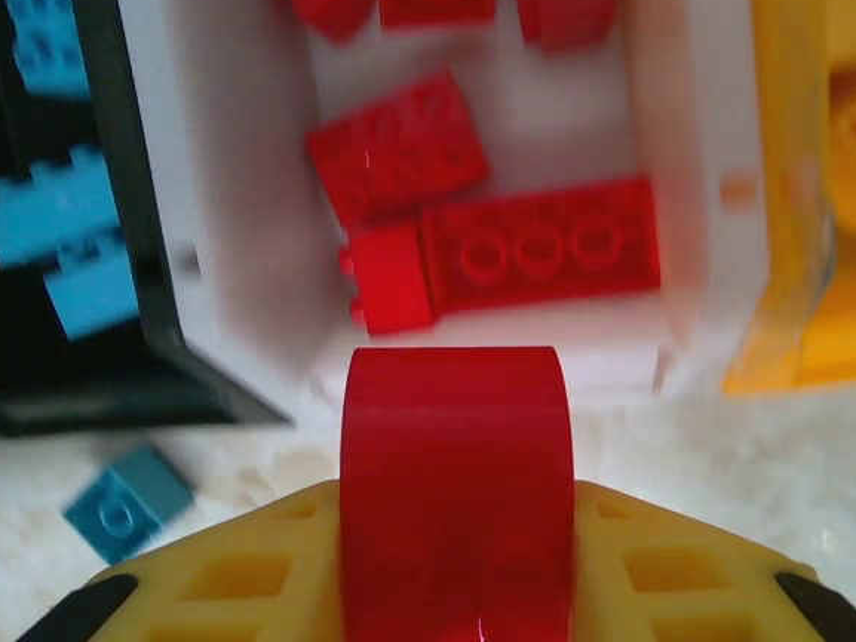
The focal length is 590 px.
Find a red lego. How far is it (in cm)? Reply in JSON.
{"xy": [457, 485], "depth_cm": 7.5}
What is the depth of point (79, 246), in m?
0.18
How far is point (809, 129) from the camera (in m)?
0.10
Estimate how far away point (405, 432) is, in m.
0.07
